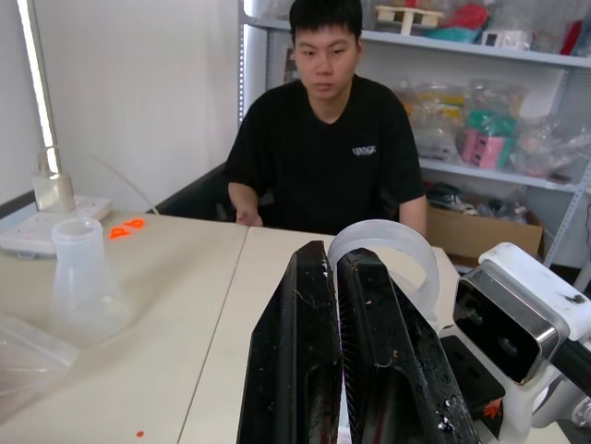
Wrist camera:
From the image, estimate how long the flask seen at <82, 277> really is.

0.142 m

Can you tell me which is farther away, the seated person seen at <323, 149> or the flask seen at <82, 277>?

The seated person

